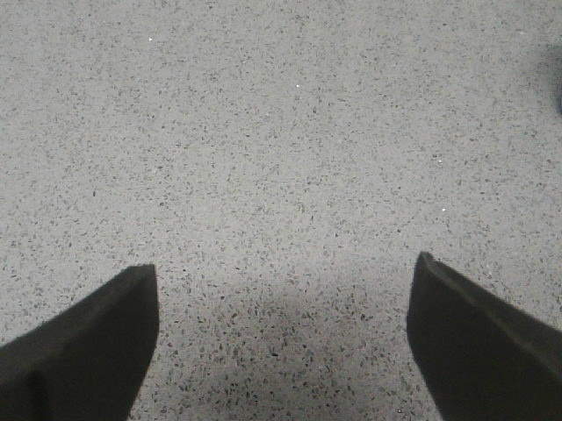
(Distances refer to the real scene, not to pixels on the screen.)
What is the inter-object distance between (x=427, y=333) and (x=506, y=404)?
0.03 m

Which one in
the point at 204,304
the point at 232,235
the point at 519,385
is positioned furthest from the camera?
the point at 232,235

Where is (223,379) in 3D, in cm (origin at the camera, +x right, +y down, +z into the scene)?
(-3.3, 10.7, 24.5)

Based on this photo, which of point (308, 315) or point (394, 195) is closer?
point (308, 315)

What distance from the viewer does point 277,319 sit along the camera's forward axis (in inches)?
10.22

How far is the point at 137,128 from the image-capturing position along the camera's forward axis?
327 mm

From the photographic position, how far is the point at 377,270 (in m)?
0.27

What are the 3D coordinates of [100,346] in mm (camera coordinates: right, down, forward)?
(-34, 30, 83)

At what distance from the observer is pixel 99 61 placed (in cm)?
35.9

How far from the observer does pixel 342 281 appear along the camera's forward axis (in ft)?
0.88

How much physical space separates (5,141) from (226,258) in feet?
0.63

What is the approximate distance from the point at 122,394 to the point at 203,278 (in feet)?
0.60

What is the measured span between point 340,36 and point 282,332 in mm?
248

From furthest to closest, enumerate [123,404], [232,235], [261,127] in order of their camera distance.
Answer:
[261,127] > [232,235] > [123,404]

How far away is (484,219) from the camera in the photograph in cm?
28.7

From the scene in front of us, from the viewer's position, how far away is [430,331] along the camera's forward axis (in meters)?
0.10

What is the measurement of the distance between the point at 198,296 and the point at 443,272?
194mm

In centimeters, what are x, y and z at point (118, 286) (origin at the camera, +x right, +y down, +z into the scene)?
(-3.6, 2.1, 9.6)

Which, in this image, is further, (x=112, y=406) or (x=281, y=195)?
(x=281, y=195)

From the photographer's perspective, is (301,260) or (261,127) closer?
(301,260)

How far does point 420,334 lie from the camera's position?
106mm

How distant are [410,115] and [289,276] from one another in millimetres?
156

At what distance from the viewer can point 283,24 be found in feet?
1.23
